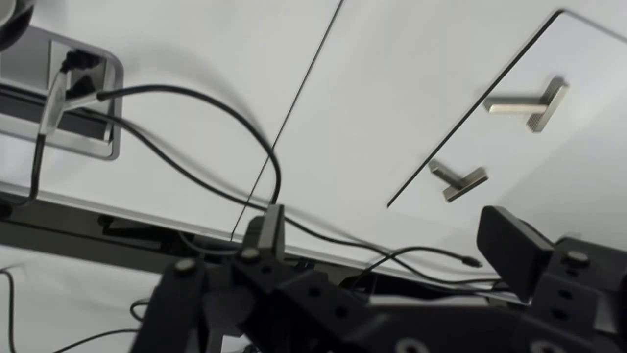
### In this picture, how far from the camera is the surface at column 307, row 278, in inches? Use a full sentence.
The camera sees the surface at column 307, row 278 at a depth of 3.8 inches.

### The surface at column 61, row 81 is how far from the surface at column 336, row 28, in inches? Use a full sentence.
Going straight from the surface at column 336, row 28 to the surface at column 61, row 81 covers 10.4 inches.

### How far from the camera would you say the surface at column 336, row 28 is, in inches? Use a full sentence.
The surface at column 336, row 28 lies at roughly 13.1 inches from the camera.

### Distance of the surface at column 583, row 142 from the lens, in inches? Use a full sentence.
From the lens, the surface at column 583, row 142 is about 17.4 inches away.

